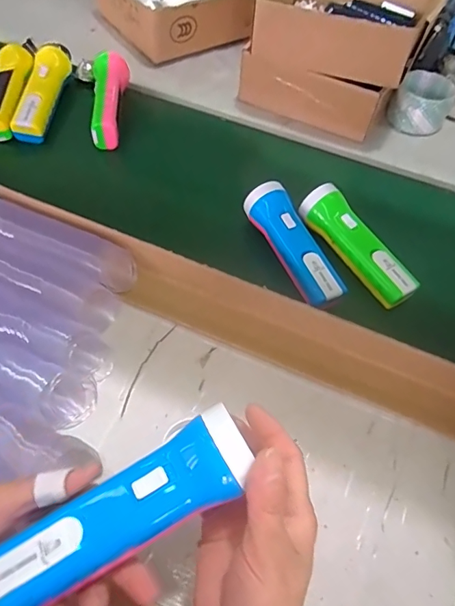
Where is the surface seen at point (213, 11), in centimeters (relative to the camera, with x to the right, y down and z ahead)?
(-2.2, -43.4, 68.8)

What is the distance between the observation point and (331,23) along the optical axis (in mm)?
553

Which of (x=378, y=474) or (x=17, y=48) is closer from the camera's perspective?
(x=378, y=474)

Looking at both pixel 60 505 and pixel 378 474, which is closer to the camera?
pixel 60 505

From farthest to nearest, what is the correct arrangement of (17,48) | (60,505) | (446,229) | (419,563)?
1. (17,48)
2. (446,229)
3. (419,563)
4. (60,505)

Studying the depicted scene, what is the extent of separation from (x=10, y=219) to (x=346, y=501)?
0.45m

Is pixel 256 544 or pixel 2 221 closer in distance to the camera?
pixel 256 544

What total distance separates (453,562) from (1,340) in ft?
1.46

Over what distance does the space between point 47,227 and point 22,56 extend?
1.133 ft

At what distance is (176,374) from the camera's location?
43.2cm

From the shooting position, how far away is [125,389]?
41.9cm

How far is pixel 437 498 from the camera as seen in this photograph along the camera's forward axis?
369mm

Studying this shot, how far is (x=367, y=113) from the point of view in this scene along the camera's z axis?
24.19 inches

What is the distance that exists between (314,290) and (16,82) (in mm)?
516

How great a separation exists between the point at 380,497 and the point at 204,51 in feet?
2.32

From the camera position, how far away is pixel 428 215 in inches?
23.55

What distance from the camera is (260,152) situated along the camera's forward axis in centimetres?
69.4

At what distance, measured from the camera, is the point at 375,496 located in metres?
0.37

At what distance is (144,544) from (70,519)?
44mm

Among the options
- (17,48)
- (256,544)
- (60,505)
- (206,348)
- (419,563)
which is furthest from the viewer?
(17,48)

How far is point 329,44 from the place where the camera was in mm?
569

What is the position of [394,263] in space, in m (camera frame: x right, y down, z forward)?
(0.183, -0.042, 0.485)

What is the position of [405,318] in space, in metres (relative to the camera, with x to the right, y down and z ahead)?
(0.232, 0.021, 0.571)
